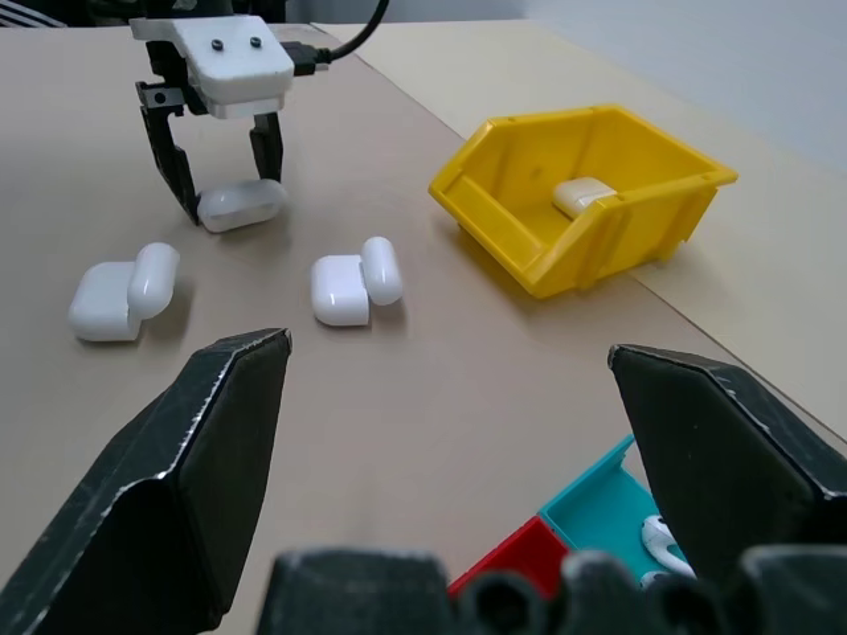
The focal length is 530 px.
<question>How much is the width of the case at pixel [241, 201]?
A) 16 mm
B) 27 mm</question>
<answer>B</answer>
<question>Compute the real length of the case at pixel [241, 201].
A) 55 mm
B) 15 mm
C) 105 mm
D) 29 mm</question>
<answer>A</answer>
